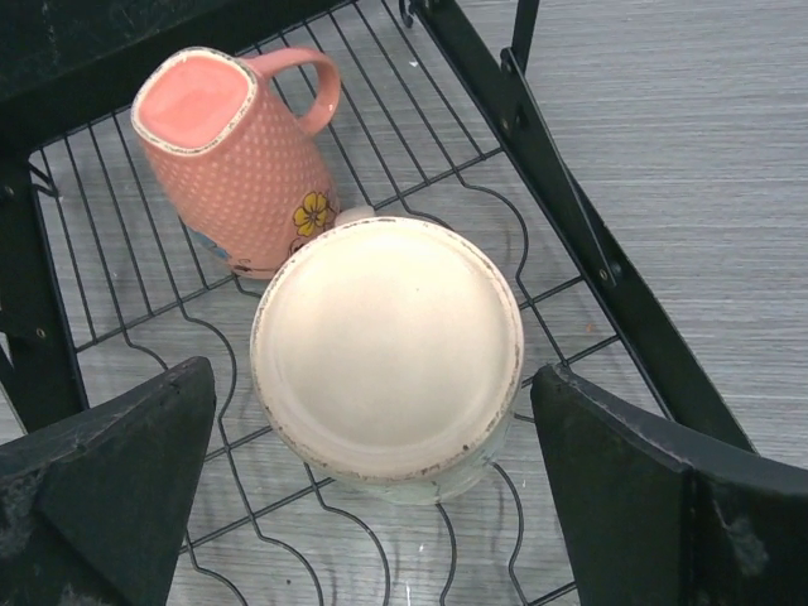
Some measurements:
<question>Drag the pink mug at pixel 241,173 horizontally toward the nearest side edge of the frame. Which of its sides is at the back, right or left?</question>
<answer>right</answer>
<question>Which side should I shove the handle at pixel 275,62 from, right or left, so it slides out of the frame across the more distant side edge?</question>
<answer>left</answer>
